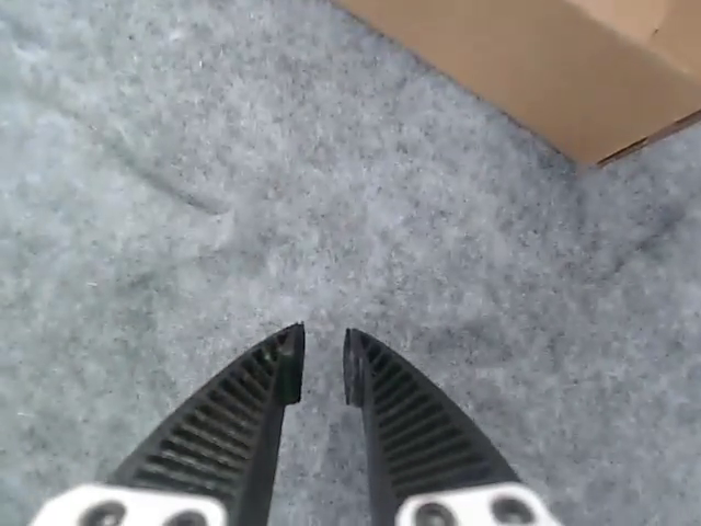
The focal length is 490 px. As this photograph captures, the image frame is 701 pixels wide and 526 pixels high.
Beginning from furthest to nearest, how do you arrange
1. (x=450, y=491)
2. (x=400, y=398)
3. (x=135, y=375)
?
(x=135, y=375), (x=400, y=398), (x=450, y=491)

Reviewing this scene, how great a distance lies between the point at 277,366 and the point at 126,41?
0.369 ft

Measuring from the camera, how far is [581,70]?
0.128 meters

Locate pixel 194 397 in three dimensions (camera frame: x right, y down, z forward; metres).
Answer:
(-0.034, 0.027, 0.101)

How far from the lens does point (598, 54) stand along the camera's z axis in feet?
0.393

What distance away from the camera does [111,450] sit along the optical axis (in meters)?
0.136

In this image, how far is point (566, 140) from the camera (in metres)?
0.156

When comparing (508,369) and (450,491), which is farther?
(508,369)

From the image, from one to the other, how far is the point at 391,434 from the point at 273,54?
0.122 m

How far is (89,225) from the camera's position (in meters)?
0.143

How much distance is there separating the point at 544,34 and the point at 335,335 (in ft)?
0.322

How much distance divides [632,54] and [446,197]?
0.204 ft

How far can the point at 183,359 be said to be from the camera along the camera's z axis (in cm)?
14.2

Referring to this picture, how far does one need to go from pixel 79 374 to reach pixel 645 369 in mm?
170

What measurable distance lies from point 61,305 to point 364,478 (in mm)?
99

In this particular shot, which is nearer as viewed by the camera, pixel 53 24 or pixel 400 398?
pixel 400 398

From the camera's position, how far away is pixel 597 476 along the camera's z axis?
151 millimetres

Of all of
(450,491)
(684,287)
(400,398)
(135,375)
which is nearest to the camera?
(450,491)

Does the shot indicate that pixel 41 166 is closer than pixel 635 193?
Yes

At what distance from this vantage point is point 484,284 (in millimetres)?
155

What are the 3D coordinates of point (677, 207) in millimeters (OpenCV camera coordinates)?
(107, -19, 167)

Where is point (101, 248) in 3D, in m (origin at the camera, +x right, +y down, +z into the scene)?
(-0.075, -0.004, 0.143)

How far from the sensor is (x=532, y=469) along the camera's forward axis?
149 millimetres
